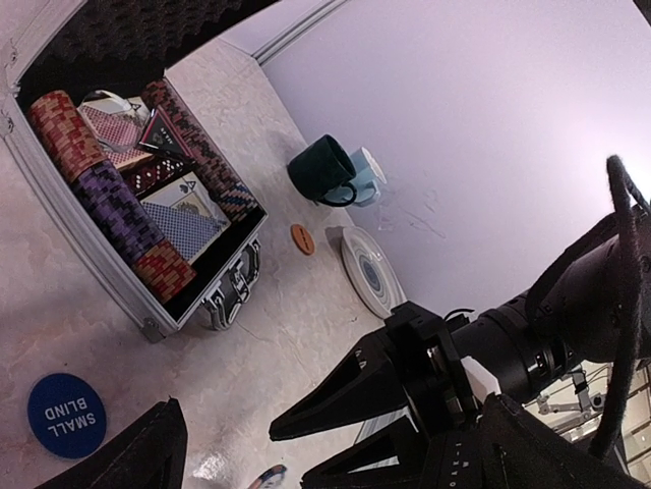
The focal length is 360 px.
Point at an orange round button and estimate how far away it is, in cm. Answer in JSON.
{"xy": [302, 238], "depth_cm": 51.1}
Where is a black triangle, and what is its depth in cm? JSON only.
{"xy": [160, 132], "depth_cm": 29.4}
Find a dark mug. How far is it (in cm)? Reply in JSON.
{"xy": [318, 171], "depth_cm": 57.8}
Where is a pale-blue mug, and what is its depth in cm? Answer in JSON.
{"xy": [366, 175], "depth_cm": 62.1}
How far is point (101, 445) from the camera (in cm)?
15.3
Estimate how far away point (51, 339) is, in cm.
16.2
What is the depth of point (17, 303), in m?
0.151
